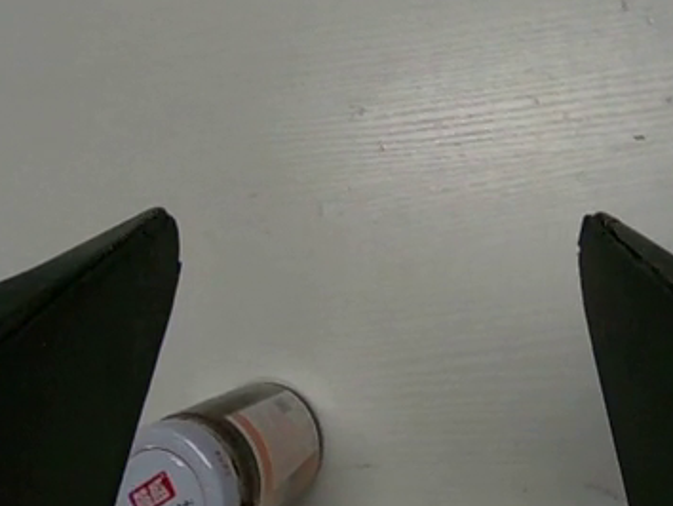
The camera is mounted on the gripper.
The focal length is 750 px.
Prompt: Looking at the image, is the jar near x=211, y=468 situated on the gripper's left or right?
Response: left

